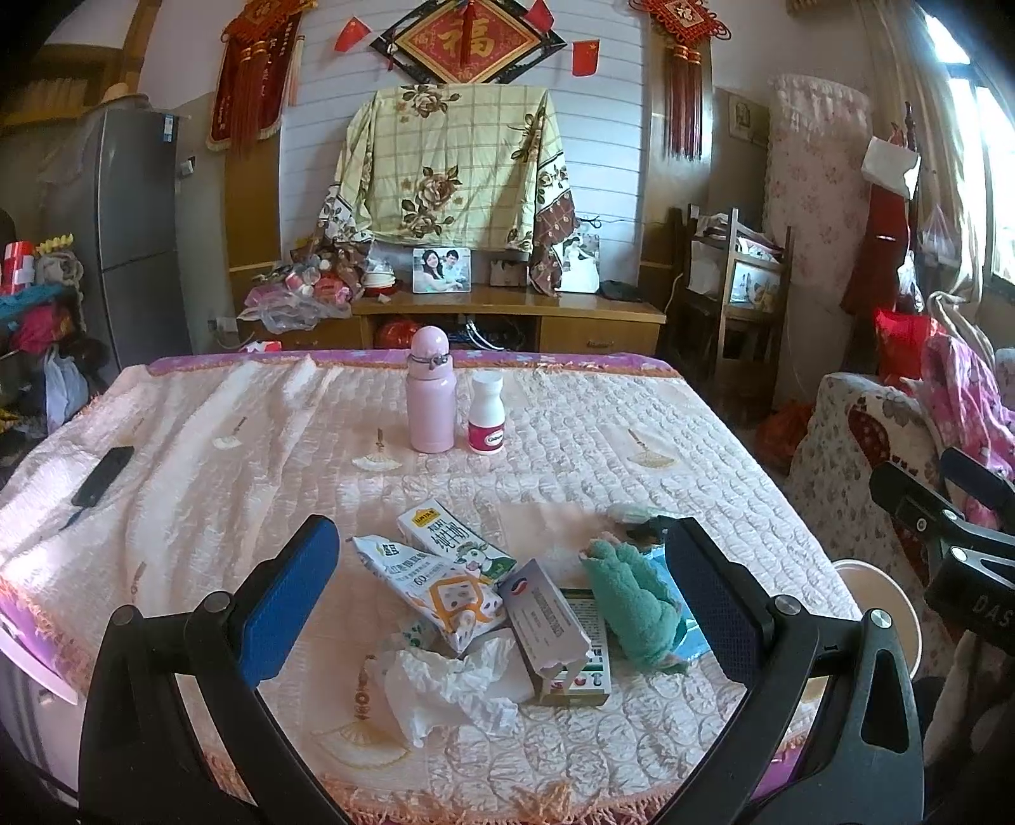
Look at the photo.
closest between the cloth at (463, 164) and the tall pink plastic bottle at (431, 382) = tall pink plastic bottle
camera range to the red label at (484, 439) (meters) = 0.52
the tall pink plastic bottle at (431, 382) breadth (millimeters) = 62
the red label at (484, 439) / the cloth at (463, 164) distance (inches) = 54
